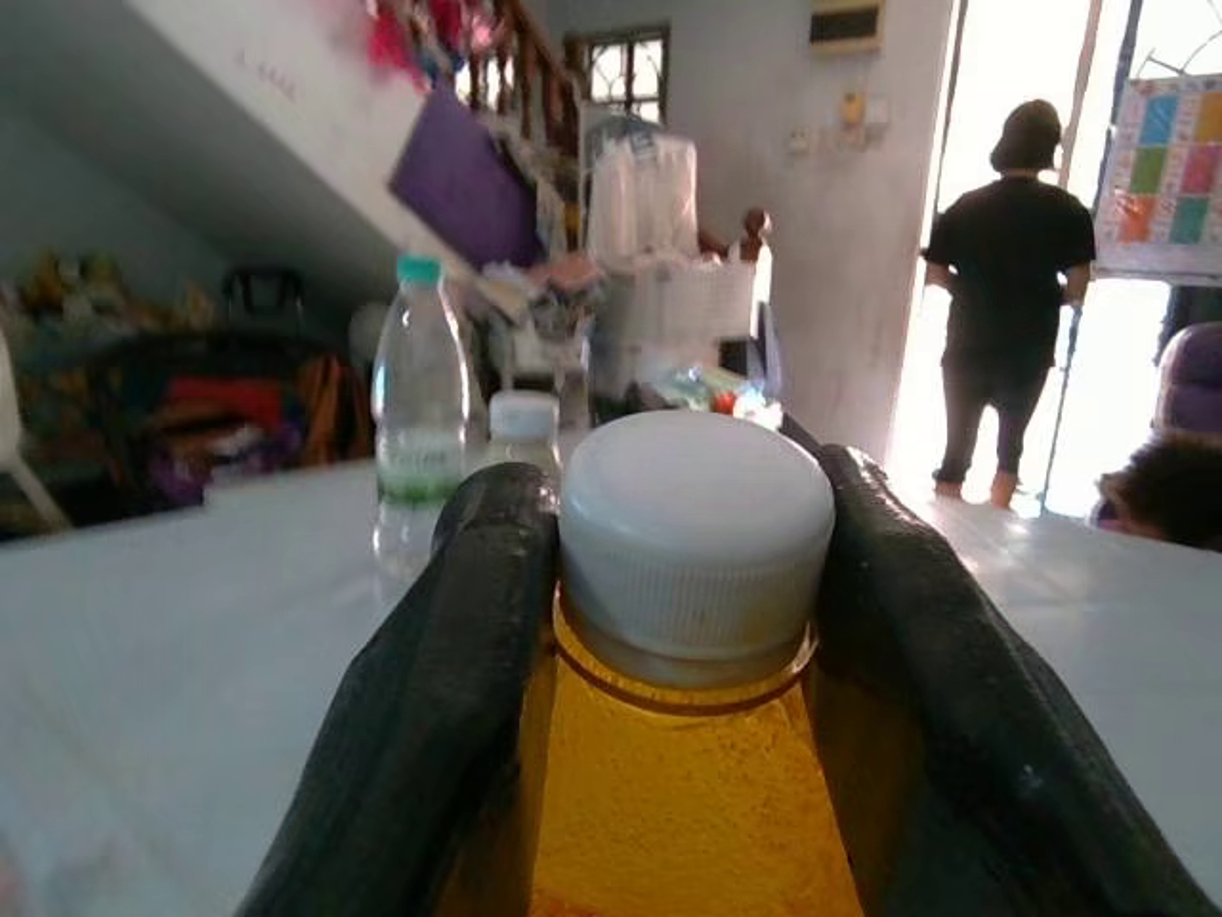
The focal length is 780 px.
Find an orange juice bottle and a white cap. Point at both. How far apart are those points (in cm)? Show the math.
Orange juice bottle: at (669, 805), depth: about 8.1 cm
White cap: at (694, 537), depth: about 6.9 cm
Difference across the image: about 2.9 cm
Depth difference = 8.1 - 6.9 = 1.2 cm
Total distance = sqrt(difference across the image^2 + depth difference^2) = sqrt(2.9^2 + 1.2^2) = 3.1 cm
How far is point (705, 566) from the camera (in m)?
0.069
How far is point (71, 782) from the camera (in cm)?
30.7
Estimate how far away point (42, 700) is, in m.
0.360
